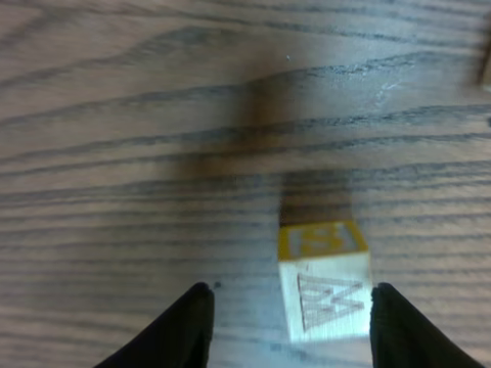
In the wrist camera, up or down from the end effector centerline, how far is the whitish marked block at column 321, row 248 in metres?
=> Shift 0.01m up to line up.
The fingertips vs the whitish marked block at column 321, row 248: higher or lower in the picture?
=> In the picture, the fingertips appear lower than the whitish marked block at column 321, row 248.
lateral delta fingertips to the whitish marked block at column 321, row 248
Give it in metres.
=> Looks like 0.01m right.
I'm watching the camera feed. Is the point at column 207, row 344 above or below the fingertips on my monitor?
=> In the 2D image, the point at column 207, row 344 is below the fingertips.
